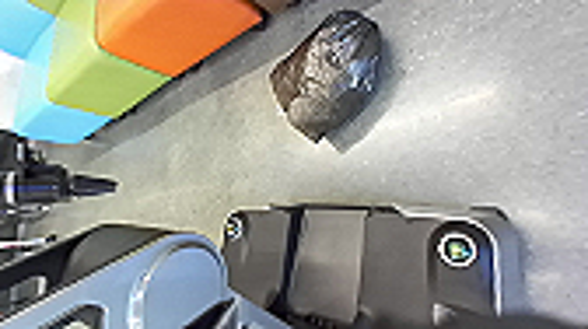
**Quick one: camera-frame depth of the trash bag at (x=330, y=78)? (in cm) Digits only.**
86.3

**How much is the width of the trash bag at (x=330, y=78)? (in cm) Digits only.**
33.3

